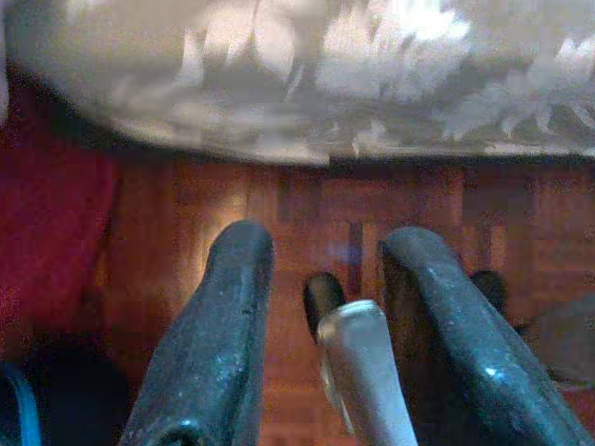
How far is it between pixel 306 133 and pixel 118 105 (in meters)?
0.188

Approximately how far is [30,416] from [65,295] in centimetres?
22.9

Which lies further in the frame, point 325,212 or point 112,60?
point 325,212

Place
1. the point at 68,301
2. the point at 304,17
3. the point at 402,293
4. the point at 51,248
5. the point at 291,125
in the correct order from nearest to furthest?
the point at 402,293, the point at 304,17, the point at 291,125, the point at 51,248, the point at 68,301

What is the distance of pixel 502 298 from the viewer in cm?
66.4

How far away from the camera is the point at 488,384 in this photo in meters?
0.055

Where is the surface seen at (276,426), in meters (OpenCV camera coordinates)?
(-0.038, 0.356, 0.668)

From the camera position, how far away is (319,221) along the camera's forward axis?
26.24 inches

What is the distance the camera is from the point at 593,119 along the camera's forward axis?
36.5cm

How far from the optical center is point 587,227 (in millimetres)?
665

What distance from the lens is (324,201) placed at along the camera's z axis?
2.186ft

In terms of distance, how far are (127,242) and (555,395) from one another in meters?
0.706

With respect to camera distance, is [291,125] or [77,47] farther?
[291,125]

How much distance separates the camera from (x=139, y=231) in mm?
674

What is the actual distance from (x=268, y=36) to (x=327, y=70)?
0.164 feet

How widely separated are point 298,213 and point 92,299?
0.395m

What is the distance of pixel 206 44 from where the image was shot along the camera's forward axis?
0.894 feet

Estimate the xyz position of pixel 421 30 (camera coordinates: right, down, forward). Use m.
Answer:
(0.087, -0.135, 0.269)

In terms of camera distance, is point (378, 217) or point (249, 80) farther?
point (378, 217)

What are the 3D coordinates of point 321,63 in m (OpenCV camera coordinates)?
(0.018, -0.118, 0.285)

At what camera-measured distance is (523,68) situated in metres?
0.290

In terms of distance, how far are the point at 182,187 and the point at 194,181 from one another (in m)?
0.024

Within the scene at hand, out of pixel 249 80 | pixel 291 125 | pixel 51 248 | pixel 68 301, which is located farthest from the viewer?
pixel 68 301
